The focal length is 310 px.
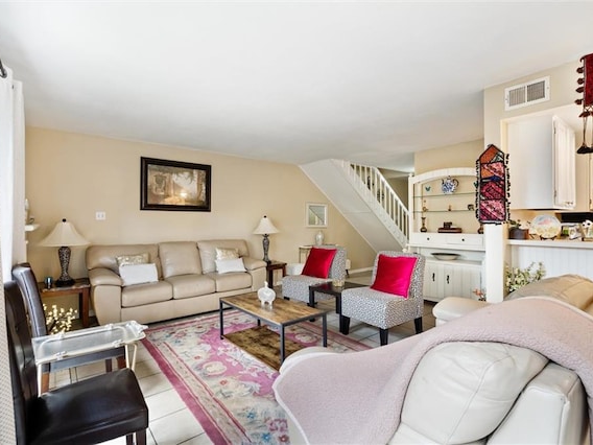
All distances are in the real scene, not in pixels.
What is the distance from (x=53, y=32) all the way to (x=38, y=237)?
289cm

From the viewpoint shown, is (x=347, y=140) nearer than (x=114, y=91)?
No

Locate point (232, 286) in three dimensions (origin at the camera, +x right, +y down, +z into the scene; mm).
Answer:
(-912, 910, 4335)

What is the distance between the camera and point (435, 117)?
357cm

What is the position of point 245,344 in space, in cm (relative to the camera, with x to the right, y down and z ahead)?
(-51, 123, 309)

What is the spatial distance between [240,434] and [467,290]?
368 centimetres

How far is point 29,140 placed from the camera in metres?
3.75

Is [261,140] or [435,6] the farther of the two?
[261,140]

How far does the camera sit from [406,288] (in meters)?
3.18

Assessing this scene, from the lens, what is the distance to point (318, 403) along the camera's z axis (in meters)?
1.13

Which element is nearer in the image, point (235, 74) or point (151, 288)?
point (235, 74)

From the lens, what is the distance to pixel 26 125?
146 inches

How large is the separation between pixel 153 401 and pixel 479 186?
3140mm

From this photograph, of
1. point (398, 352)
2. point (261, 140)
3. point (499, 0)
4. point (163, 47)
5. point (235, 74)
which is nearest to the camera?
point (398, 352)

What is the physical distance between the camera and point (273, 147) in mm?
4906

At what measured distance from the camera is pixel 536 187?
2.75 m

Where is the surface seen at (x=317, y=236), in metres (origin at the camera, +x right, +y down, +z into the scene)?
(0.46, 0.30, 6.58)

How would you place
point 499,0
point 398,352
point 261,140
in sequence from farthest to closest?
point 261,140, point 499,0, point 398,352

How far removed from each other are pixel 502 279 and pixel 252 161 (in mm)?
4383

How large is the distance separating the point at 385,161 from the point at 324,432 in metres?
5.62

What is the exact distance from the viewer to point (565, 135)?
2840 mm

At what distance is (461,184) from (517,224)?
2.17 m

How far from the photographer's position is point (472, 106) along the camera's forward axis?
3.22 metres
